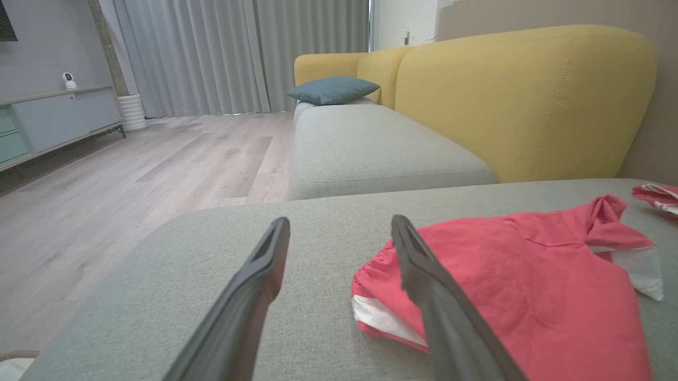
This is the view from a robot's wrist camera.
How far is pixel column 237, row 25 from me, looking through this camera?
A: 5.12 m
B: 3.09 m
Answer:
B
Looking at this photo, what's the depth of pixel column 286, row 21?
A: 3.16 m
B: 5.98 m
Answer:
A
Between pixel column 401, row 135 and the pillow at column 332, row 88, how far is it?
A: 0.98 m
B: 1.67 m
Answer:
A
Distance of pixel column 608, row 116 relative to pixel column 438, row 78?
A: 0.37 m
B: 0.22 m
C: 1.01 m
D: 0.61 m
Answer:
D
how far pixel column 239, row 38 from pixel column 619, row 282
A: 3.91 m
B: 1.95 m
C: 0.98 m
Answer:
A
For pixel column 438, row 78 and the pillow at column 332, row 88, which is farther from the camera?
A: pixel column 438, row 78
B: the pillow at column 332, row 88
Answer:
B
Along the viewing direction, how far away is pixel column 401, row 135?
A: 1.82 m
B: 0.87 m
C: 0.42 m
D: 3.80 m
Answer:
B
